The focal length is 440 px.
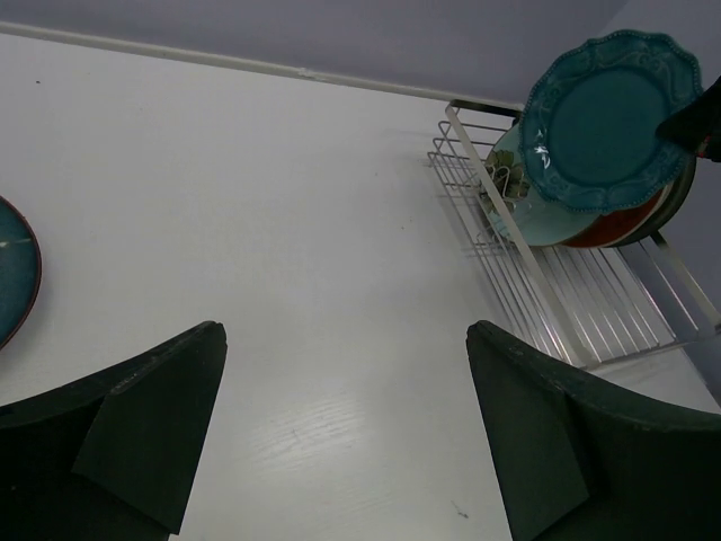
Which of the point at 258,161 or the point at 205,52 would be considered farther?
the point at 205,52

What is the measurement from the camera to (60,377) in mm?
343

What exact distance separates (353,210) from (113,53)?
1.163ft

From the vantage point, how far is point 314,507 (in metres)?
0.370

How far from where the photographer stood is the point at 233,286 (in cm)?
44.4

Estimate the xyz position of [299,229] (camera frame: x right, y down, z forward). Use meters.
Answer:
(-0.076, -0.056, 0.517)

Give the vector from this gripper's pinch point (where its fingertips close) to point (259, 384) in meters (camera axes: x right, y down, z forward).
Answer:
(-0.090, 0.083, 0.255)

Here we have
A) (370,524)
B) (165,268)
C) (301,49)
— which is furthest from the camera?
(301,49)

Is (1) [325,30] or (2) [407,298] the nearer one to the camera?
(2) [407,298]

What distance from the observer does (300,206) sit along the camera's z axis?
0.536m

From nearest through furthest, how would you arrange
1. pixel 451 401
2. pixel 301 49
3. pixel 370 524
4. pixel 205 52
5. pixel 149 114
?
pixel 370 524
pixel 451 401
pixel 149 114
pixel 205 52
pixel 301 49

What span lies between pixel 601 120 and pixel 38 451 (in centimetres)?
59.3

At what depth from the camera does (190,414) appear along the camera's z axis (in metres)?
0.120

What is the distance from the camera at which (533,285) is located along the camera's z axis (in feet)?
2.104

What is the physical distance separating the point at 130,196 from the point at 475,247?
1.449 ft

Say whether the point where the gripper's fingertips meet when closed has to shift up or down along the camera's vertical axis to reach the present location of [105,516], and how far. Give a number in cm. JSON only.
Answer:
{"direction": "down", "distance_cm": 2.8}

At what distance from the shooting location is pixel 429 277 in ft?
1.853

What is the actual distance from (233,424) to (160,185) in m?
0.266

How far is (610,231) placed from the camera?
59.5 cm

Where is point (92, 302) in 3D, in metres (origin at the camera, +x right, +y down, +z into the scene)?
(-0.236, 0.022, 0.381)

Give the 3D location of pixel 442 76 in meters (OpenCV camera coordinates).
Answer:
(0.146, -0.374, 0.816)

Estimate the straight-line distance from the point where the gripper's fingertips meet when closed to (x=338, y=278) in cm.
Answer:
35.5

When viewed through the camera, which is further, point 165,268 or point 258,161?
point 258,161

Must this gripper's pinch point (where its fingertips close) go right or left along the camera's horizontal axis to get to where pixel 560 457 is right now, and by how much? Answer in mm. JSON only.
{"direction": "right", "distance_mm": 43}

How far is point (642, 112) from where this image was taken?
1.577ft

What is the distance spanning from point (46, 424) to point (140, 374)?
2.9 cm

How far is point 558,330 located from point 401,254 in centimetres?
25.0
